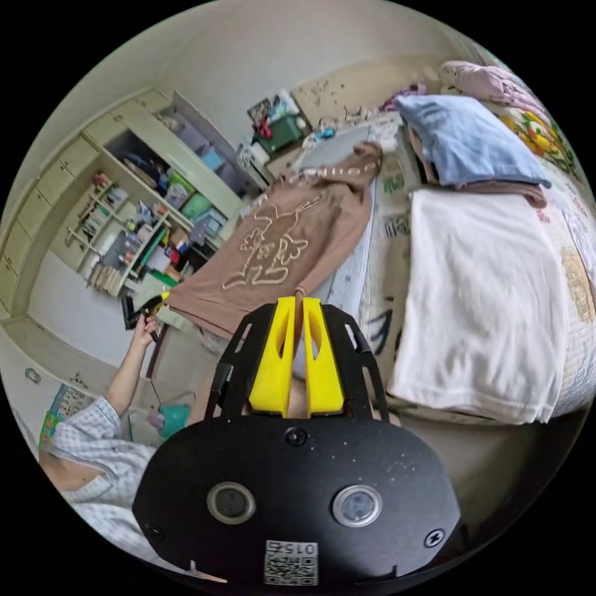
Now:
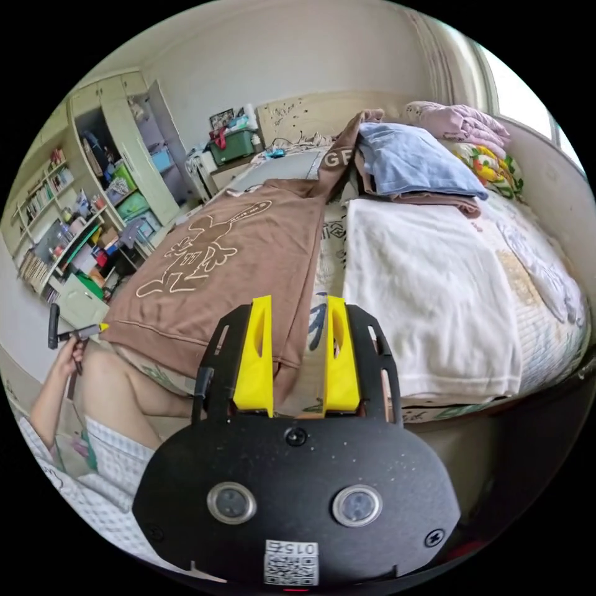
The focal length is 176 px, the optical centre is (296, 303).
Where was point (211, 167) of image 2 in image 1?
[263, 157]
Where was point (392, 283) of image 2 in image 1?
[455, 294]
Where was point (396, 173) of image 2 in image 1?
[457, 160]
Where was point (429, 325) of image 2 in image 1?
[482, 344]
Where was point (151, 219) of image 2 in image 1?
[216, 215]
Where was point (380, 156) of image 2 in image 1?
[437, 141]
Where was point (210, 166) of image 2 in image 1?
[262, 157]
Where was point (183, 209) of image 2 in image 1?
[245, 201]
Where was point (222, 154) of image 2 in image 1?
[271, 143]
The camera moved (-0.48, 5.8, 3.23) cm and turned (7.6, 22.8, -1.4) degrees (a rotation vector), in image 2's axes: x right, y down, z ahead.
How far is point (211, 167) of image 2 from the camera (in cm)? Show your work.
In image 1: (263, 157)
Lens distortion: too large to triangulate
Depth by eye ≈ 180.6 cm
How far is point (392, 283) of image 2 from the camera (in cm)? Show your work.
In image 1: (455, 294)
Lens distortion: too large to triangulate
Depth by eye ≈ 25.7 cm
